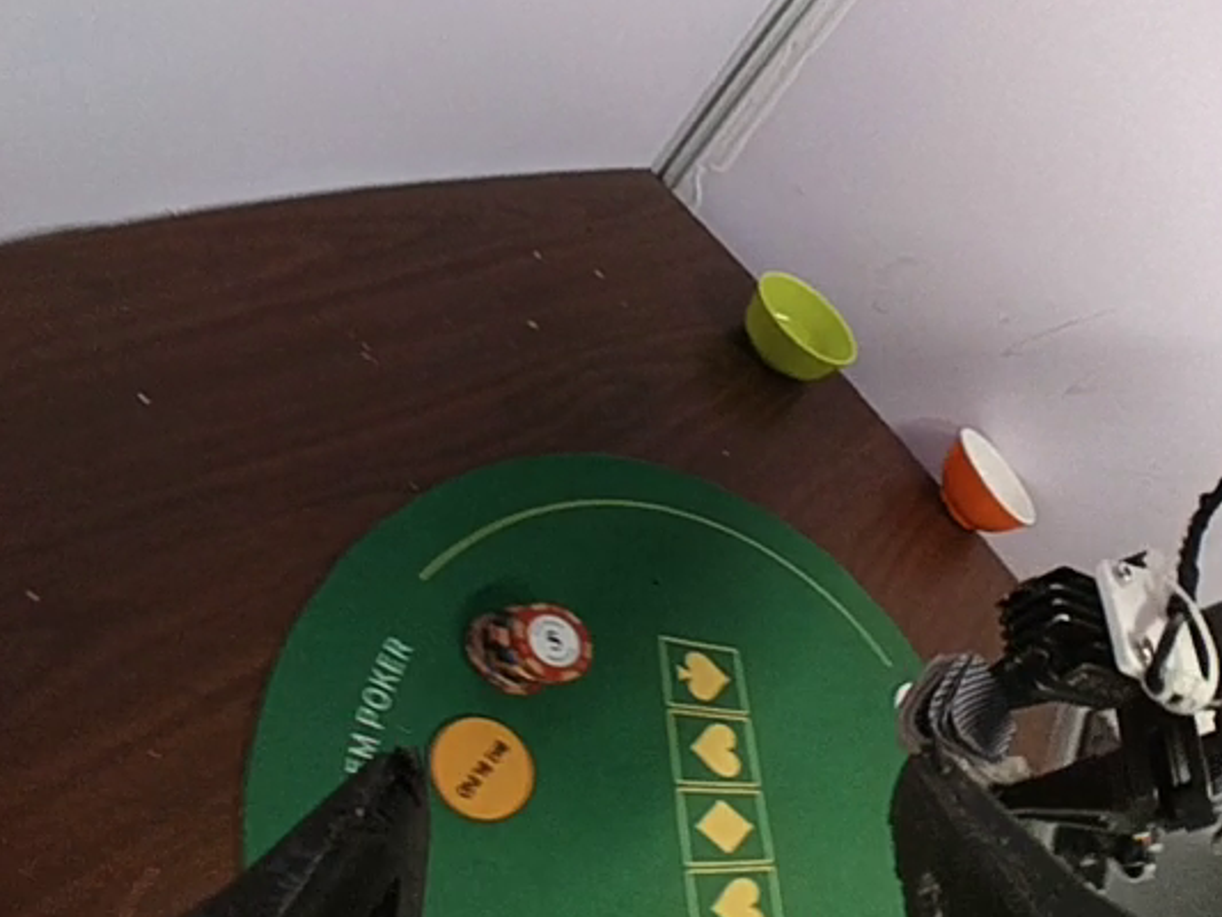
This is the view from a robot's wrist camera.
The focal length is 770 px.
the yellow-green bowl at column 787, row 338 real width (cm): 9.8
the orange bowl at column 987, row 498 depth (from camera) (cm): 66.8
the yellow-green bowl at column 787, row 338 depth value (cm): 65.2
